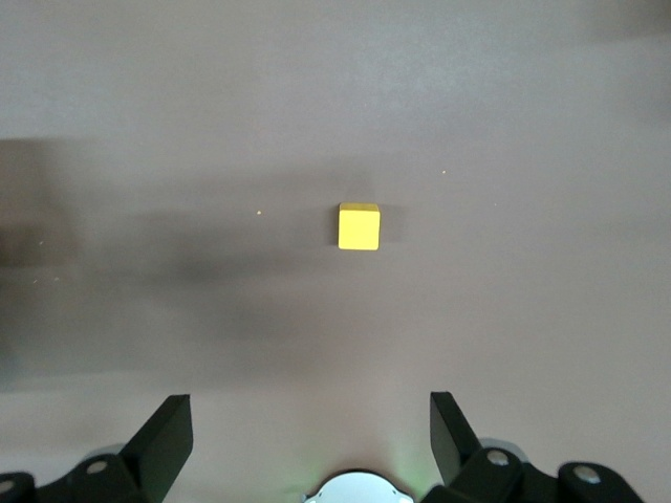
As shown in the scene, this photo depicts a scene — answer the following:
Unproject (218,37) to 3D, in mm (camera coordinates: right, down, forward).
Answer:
(-140, -253, 470)

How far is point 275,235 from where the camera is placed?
546 millimetres

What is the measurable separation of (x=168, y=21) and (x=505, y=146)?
1.408ft

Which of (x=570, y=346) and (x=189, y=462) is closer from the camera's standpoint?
(x=570, y=346)

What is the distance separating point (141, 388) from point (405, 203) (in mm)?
493

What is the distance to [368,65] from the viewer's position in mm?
477

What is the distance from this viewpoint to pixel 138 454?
0.114 m

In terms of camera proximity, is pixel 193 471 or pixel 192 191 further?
pixel 193 471

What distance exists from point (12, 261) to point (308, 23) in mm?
517

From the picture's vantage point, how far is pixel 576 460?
658 millimetres

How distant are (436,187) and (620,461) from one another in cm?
55.7

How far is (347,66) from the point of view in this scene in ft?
1.567

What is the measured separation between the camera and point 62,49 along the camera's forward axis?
478 millimetres

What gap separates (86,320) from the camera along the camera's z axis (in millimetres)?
593

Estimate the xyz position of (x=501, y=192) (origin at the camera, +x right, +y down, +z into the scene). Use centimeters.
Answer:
(21.1, -7.8, 52.1)

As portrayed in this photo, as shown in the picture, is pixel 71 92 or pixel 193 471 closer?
pixel 71 92

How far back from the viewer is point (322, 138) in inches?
19.89

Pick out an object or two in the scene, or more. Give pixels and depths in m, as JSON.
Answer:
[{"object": "yellow block", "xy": [359, 226], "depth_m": 0.496}]
